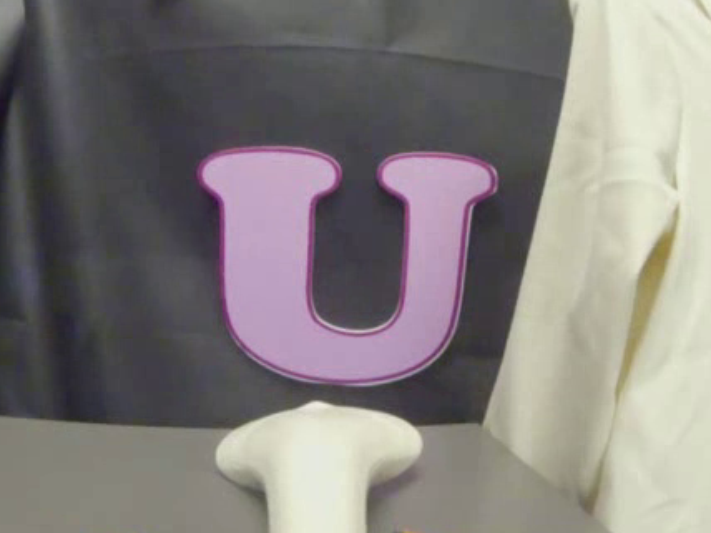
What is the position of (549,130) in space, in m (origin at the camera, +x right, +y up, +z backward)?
(0.232, 0.187, -0.602)

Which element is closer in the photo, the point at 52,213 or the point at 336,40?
the point at 52,213

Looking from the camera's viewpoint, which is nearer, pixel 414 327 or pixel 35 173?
pixel 35 173

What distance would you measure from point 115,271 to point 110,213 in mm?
76

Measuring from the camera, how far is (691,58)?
268 millimetres

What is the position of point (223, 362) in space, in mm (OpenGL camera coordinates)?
(-152, -127, -607)

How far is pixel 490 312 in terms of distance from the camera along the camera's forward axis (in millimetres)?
617

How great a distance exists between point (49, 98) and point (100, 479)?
485 mm

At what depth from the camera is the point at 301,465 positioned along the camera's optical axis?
207mm

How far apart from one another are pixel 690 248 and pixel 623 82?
0.351 feet

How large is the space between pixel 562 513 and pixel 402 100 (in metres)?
0.492

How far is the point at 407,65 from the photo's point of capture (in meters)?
0.578

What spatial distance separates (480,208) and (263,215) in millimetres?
240

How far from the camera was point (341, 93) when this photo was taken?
572 mm

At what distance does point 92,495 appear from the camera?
9.07 inches

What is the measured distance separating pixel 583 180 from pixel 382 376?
39.9cm

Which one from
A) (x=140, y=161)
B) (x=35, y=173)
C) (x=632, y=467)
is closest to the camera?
(x=632, y=467)

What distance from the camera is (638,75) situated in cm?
26.1

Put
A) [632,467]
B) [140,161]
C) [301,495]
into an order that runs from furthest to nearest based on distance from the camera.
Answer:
1. [140,161]
2. [632,467]
3. [301,495]

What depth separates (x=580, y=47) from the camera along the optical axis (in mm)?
292

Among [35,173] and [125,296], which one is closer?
[35,173]

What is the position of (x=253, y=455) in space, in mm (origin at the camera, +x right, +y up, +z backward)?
(-47, -103, -241)

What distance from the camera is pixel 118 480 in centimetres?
25.1
